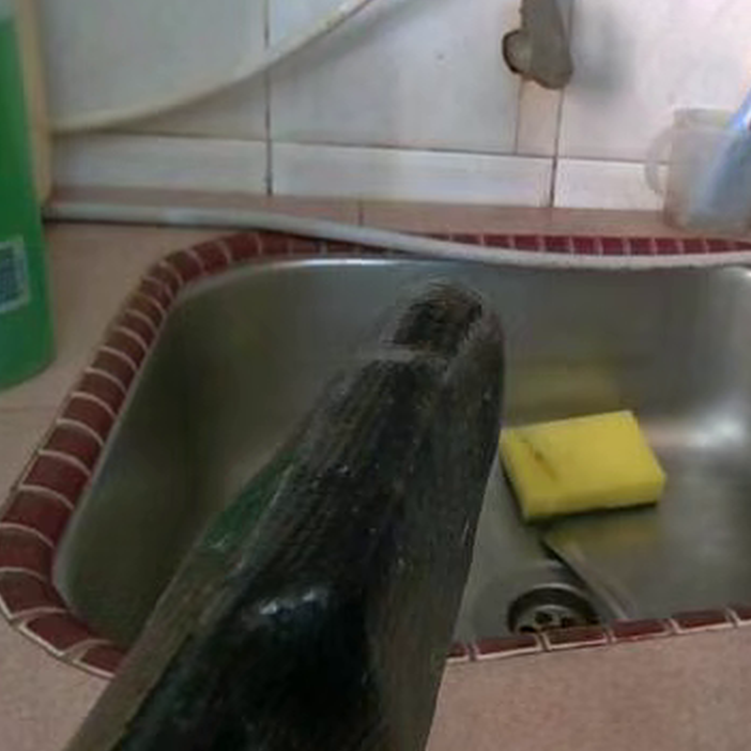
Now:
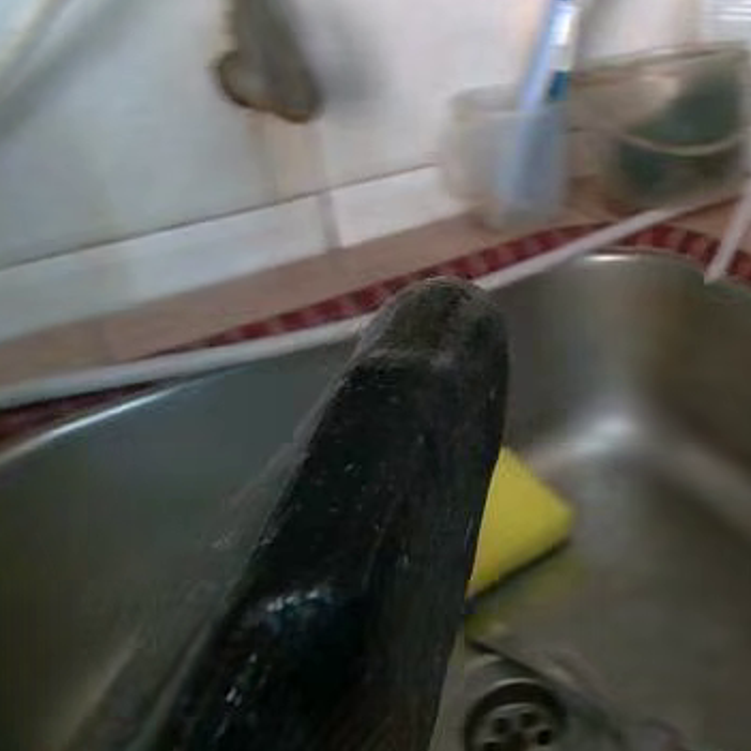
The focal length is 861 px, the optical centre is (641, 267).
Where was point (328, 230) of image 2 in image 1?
[547, 189]
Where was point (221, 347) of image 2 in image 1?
[440, 241]
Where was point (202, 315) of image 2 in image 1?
[434, 219]
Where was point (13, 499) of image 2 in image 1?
[269, 295]
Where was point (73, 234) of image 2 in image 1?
[369, 133]
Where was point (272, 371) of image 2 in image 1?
[468, 271]
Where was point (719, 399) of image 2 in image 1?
out of view
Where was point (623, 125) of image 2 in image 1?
out of view
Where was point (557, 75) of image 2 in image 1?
out of view
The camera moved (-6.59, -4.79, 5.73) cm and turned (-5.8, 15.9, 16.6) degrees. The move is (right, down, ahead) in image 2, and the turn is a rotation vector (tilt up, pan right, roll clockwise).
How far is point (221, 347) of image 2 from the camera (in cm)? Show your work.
Same point in image 1: (440, 241)
Lens distortion: small
Without the rotation = (440, 241) rotated by (5.8, -15.9, -16.6) degrees = (152, 249)
Shift in y = 249 - 347 = -98 px
Pixels from centre = 249 - 267 = -18 px
Depth = (focal length × move down - pixels from centre × move ahead) / shift = (861 × (-4.79) - (-18) × 5.73) / (-98) = (-4124.19 - (-103.14)) / (-98) = -4021.05 / (-98) = 41.0 cm
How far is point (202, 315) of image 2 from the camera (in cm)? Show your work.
Same point in image 1: (434, 219)
Lens distortion: small
Without the rotation = (434, 219) rotated by (5.8, -15.9, -16.6) degrees = (136, 227)
Shift in y = 227 - 315 = -88 px
Pixels from centre = 227 - 267 = -40 px
Depth = (focal length × move down - pixels from centre × move ahead) / shift = (861 × (-4.79) - (-40) × 5.73) / (-88) = (-4124.19 - (-229.2)) / (-88) = -3894.99 / (-88) = 44.3 cm
